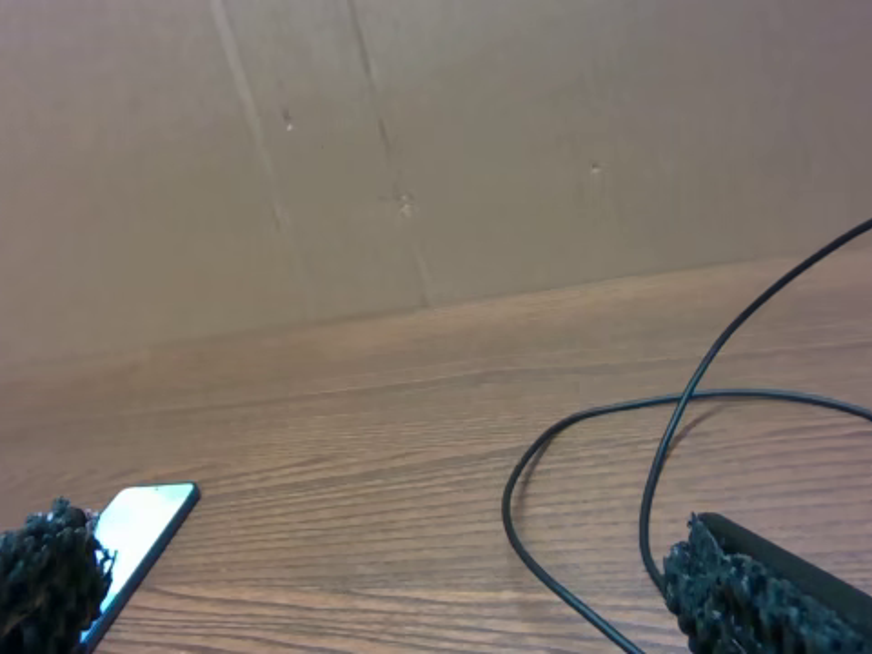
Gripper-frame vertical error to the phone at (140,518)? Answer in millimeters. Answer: 236 down
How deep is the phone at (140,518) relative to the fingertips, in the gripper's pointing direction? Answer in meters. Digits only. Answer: 0.259
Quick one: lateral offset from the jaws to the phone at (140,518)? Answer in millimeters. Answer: 192 left
